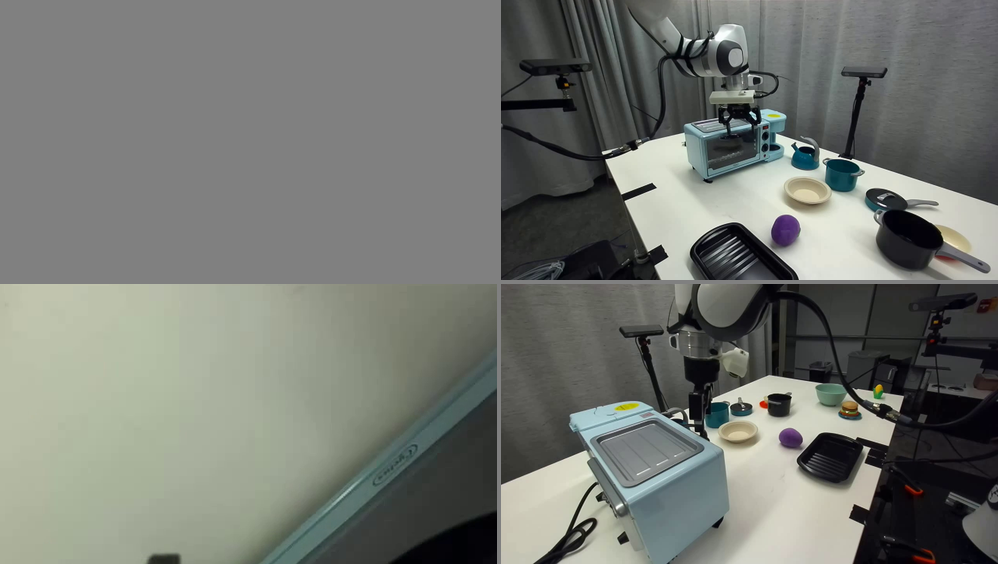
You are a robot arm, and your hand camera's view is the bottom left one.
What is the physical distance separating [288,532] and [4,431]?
6.31 inches

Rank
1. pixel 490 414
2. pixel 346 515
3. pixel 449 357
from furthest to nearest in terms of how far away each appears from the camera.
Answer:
pixel 449 357
pixel 346 515
pixel 490 414

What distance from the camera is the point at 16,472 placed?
1.211ft

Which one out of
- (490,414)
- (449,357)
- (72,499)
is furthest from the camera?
(72,499)

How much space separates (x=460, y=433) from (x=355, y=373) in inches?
2.63

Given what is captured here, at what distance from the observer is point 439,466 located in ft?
1.02

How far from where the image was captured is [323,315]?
1.108 ft

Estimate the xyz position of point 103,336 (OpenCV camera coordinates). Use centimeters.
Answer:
(-7.1, -4.2, 34.3)

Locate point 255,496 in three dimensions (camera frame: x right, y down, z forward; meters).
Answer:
(0.004, 0.039, 0.371)

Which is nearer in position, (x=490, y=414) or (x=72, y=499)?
(x=490, y=414)

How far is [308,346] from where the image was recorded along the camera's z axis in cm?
34.3

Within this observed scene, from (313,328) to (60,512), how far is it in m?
0.17

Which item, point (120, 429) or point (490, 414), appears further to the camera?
point (120, 429)

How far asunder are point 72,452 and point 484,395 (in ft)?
0.67

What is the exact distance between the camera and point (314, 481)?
0.37m

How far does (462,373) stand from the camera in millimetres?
346

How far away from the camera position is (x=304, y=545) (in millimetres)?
335

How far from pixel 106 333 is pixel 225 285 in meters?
0.06

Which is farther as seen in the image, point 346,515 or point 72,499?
point 72,499

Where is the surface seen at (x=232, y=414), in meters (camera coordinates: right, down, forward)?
(-0.009, -0.004, 0.356)

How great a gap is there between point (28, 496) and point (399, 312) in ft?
0.71

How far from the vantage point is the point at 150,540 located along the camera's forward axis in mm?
382

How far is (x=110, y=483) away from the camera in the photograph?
1.214 ft
